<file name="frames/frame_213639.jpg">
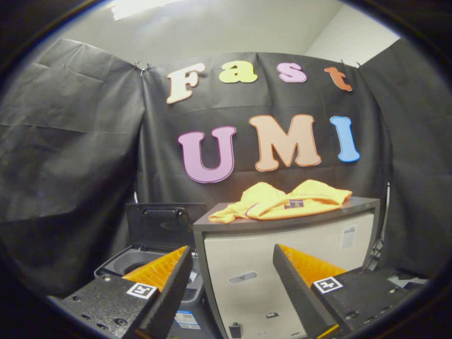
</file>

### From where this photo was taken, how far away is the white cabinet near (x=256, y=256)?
Estimated at 24.9 centimetres.

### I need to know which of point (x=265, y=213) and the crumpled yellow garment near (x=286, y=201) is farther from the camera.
It would be the crumpled yellow garment near (x=286, y=201).

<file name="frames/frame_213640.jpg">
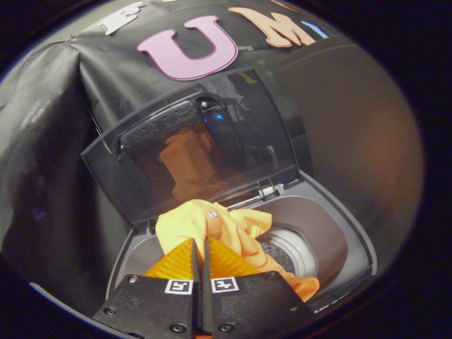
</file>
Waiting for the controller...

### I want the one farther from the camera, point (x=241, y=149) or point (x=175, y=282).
Point (x=241, y=149) is deeper.

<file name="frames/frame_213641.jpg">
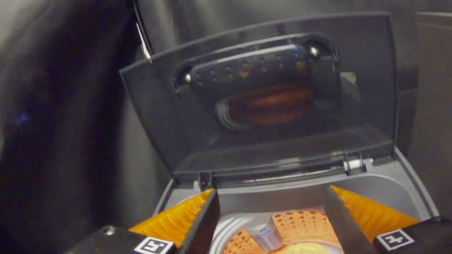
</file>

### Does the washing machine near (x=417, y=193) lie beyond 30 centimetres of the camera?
No.

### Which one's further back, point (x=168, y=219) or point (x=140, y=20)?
point (x=140, y=20)

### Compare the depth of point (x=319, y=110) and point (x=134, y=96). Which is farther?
Point (x=134, y=96).

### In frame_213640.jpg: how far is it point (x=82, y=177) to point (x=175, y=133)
Roughly 31.7 centimetres in a straight line.

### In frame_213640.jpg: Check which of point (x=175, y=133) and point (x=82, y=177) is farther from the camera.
Point (x=82, y=177), by depth.

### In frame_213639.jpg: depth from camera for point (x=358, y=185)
68.5 centimetres from the camera.

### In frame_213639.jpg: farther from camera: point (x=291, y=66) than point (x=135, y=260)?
Yes.

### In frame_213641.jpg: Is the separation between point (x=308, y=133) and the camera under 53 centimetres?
Yes.

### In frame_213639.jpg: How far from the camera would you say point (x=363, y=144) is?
Point (x=363, y=144) sits about 69.4 centimetres away.

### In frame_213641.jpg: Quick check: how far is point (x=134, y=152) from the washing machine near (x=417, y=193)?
Straight line: 48.6 centimetres.

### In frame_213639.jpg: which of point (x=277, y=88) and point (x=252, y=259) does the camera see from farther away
Point (x=277, y=88) lies farther out.

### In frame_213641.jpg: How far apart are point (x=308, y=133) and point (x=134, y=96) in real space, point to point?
It's about 24.2 centimetres.

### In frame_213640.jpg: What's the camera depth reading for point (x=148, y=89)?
Roughly 38.2 centimetres from the viewpoint.

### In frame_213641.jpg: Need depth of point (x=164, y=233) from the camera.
That's 9.3 centimetres.

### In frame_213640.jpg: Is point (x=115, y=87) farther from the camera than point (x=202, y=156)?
Yes.

